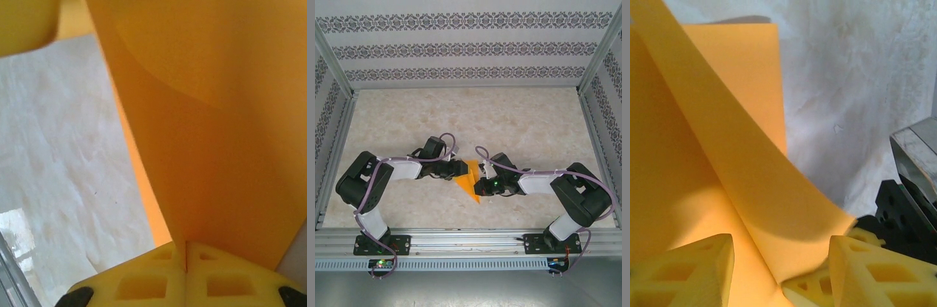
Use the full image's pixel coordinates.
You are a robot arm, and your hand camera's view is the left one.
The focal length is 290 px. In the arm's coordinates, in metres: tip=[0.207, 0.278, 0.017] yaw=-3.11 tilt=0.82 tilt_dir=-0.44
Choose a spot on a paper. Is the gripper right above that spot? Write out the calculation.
Paper: at (242, 114)
Spot straight below the gripper: (198, 249)
Offset right in the image ≈ 0.016 m
Offset up in the image ≈ 0.046 m
Image right, in the arm's axes = (cos(yaw), sin(yaw)) = (cos(-3.11), sin(-3.11)) = (-1.000, -0.032)
Image up, in the arm's axes = (-sin(yaw), cos(yaw)) = (0.032, -1.000)
Move = offset right * image right + offset up * image up = 0.016 * (-1.000, -0.032) + 0.046 * (0.032, -1.000) = (-0.015, -0.047) m
New position = tip + move = (0.207, 0.278) + (-0.015, -0.047) = (0.192, 0.231) m
Length of the move = sqrt((-0.015)^2 + (-0.047)^2) = 0.049 m
Lined up (within 0.02 m)? 0.049 >= 0.02, so no
